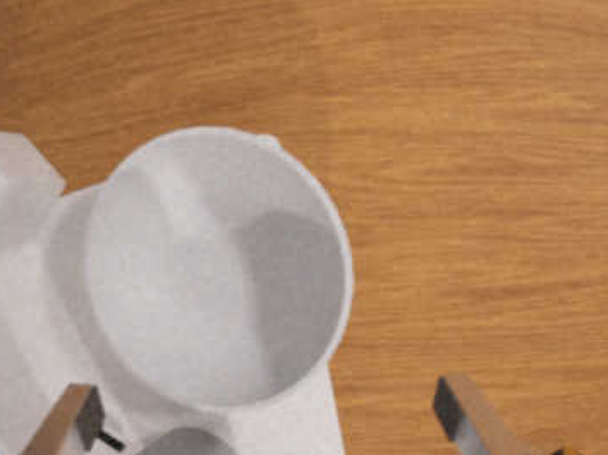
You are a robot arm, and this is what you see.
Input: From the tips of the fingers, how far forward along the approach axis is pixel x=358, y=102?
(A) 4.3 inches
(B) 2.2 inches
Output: A
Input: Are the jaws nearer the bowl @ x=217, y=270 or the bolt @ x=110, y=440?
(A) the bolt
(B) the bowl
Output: B
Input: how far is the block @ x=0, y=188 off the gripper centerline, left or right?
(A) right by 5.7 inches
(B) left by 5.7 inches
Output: B
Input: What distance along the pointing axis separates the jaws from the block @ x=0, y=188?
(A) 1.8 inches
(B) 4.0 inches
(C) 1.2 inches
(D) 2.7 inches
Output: B
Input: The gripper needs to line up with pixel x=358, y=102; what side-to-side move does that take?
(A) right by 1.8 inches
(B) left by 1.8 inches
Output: A
